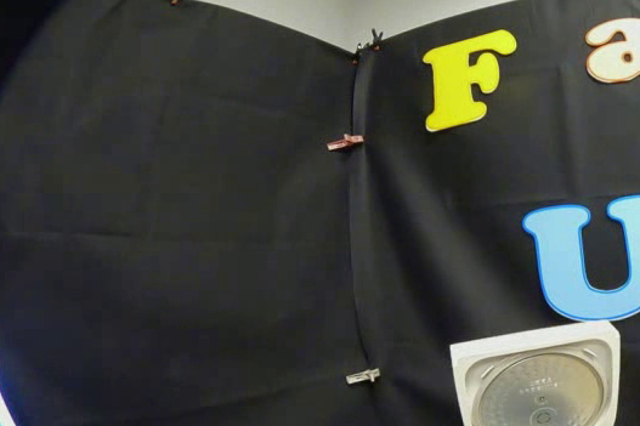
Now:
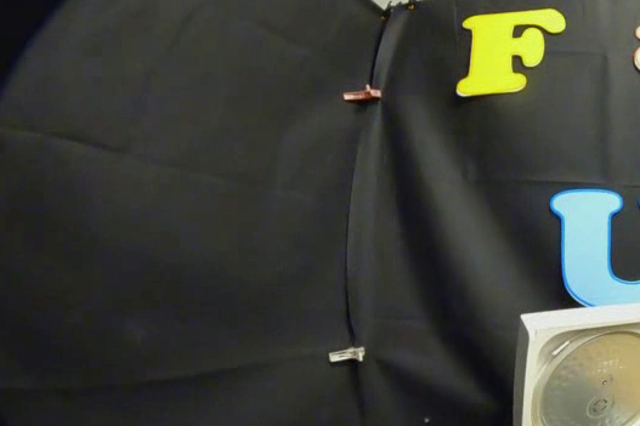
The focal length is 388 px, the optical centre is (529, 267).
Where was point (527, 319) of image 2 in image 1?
[455, 349]
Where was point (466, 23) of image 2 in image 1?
[426, 58]
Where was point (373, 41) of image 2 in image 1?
[348, 88]
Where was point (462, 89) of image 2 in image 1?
[430, 124]
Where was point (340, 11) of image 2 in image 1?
[307, 66]
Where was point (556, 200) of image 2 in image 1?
[528, 220]
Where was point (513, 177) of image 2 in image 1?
[487, 203]
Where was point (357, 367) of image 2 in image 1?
[373, 386]
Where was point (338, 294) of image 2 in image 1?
[349, 325]
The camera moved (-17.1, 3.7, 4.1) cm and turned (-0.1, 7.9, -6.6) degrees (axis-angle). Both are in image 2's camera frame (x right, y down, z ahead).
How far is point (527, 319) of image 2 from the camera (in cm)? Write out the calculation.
In image 1: (455, 349)
Lens distortion: too large to triangulate
Depth ≈ 42.1 cm
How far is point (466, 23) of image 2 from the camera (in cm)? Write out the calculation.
In image 1: (426, 58)
Lens distortion: too large to triangulate
Depth ≈ 87.7 cm
